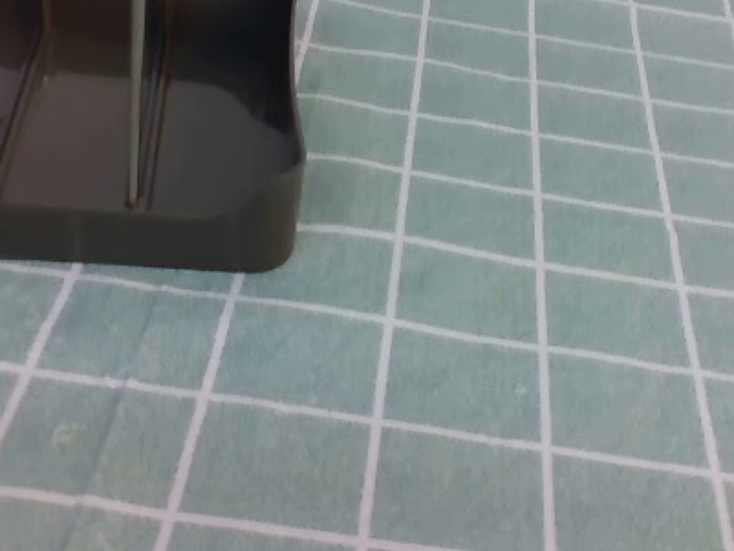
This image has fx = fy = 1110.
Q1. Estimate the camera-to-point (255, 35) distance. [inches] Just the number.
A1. 17.2

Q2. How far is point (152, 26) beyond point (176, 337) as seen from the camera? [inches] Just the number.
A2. 4.4

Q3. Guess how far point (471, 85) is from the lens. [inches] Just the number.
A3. 17.7

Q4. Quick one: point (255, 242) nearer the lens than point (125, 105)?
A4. Yes.

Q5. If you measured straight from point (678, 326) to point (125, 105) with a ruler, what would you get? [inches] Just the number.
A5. 8.3

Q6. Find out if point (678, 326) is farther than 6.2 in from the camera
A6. Yes.

